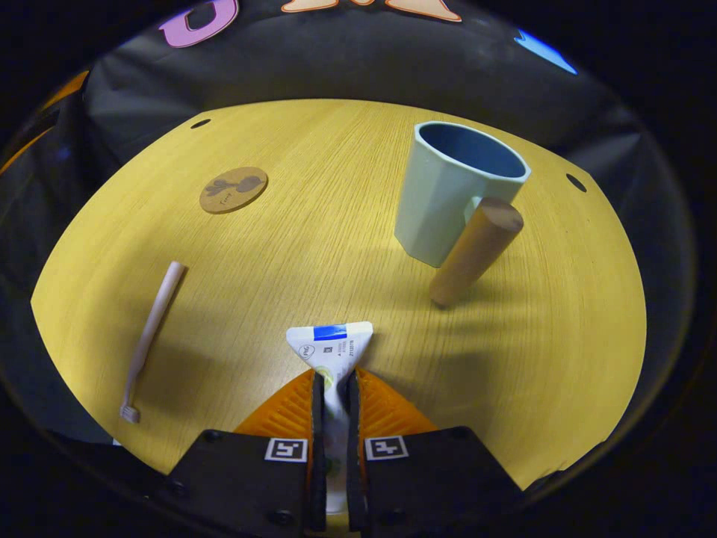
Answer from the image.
distance from the surface at (459, 351) to the surface at (350, 261) is roughly 4 in
Measured point to point, the surface at (334, 212) and the surface at (268, 306) are 4 in apart.
From the viewpoint of this photo, the surface at (334, 212) is 8 in away.
The surface at (436, 421) has a depth from the camera of 5 in.
Along the camera's viewing axis, the surface at (459, 351) is 6 in out.
